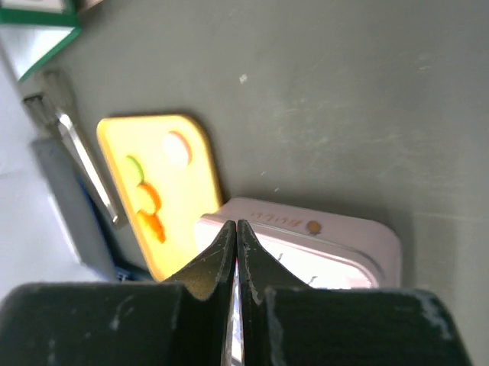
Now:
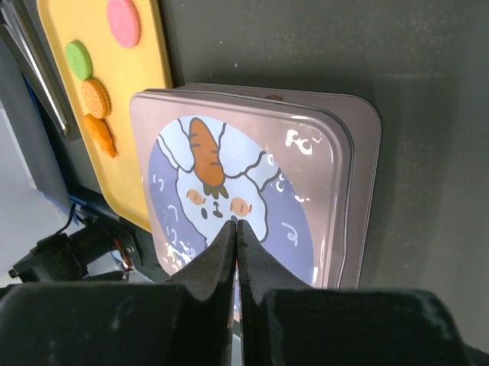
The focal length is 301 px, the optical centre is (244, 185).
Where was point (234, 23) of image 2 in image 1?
[273, 162]
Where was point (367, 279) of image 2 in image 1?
hidden
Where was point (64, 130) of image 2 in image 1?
[115, 221]
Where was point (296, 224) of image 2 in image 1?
hidden
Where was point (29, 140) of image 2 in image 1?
[76, 223]
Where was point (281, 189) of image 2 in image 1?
hidden
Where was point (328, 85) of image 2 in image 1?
[353, 211]
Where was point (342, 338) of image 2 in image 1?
on the gripper
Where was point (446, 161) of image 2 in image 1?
[452, 269]
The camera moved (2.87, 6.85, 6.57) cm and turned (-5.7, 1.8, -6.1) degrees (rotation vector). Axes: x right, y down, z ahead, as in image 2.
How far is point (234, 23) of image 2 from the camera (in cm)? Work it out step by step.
Same point in image 1: (273, 162)
Lens distortion: small
With the camera's turn undone = (273, 162) rotated by (5.7, -1.8, 6.1) degrees = (268, 134)
Parallax in y = 134 − 23 = 111 px
Pixels from centre = 134 − 185 = -51 px
Depth = (focal length × move down − pixels from centre × move ahead) / parallax = (301 × 6.85 − (-51) × 6.57) / 111 = (2061.85 − (-335.07)) / 111 = 2396.92 / 111 = 21.6 cm
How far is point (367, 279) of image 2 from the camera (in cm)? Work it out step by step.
Same point in image 1: hidden, so can't triangulate
Depth ≈ 23.2 cm
